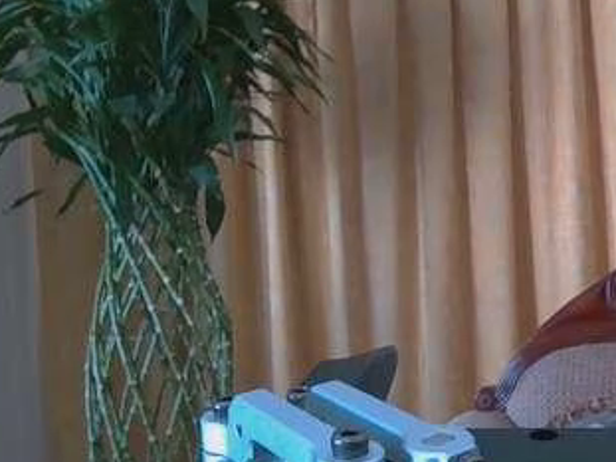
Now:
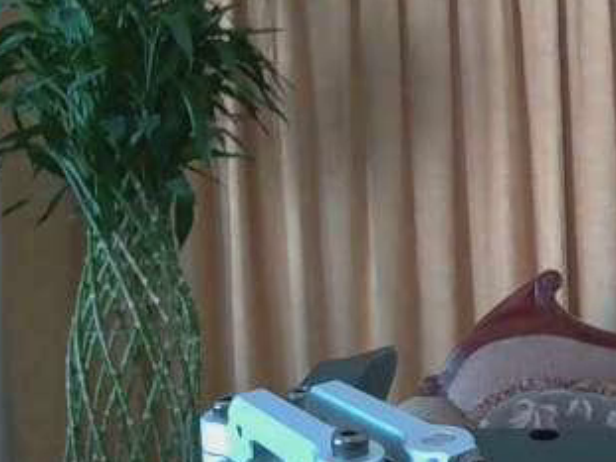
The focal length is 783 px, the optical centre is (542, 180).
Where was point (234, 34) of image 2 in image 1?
[264, 1]
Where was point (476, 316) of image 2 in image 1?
[539, 319]
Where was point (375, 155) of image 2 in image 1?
[427, 135]
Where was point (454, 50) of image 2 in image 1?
[513, 16]
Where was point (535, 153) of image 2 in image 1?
[605, 131]
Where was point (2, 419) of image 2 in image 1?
[45, 417]
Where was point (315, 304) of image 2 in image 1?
[364, 299]
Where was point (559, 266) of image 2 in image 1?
out of view
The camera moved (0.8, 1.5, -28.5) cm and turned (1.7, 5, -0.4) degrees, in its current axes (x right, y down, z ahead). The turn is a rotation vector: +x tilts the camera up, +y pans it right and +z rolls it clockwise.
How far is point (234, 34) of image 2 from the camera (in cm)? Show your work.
Match in image 1: (264, 1)
Lens distortion: small
With the camera's turn undone = (264, 1) rotated by (-1.7, -5, 0.4) degrees = (188, 17)
Shift in x = 188 - 234 = -46 px
Pixels from centre = 188 - 542 = -354 px
Depth = (focal length × move right - pixels from centre × move ahead) / shift = (783 × 0.8 - (-354) × (-28.5)) / (-46) = (626.4 - 10089) / (-46) = -9462.6 / (-46) = 205.7 cm
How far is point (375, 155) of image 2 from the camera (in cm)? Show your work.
Match in image 1: (427, 135)
Lens distortion: small
With the camera's turn undone = (427, 135) rotated by (-1.7, -5, 0.4) degrees = (357, 157)
Shift in x = 357 - 375 = -18 px
Pixels from centre = 357 - 542 = -185 px
Depth = (focal length × move right - pixels from centre × move ahead) / shift = (783 × 0.8 - (-185) × (-28.5)) / (-18) = (626.4 - 5272.5) / (-18) = -4646.1 / (-18) = 258.1 cm
